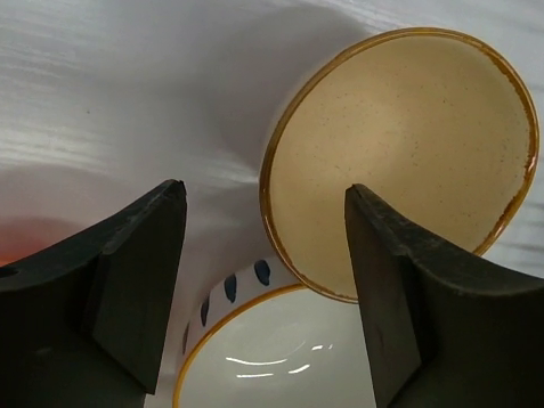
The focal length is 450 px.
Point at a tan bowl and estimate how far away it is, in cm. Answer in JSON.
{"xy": [421, 116], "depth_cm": 21.1}
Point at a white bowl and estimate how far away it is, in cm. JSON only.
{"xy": [282, 345], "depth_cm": 25.4}
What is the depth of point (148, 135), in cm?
19.7
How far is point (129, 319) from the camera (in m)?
0.095
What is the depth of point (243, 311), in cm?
17.9
